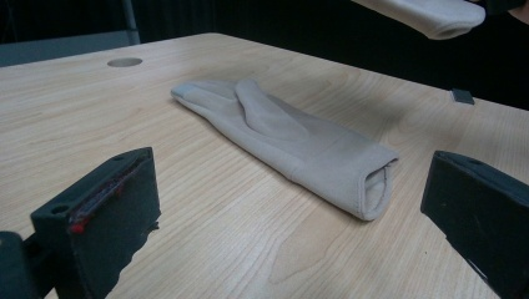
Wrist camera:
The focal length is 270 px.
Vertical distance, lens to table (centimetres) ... 13.1
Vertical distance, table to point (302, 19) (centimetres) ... 3.9
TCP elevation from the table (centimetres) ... 6.2
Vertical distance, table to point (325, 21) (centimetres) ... 4.3
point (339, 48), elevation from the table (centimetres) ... 0.0
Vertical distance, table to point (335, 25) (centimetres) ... 4.0
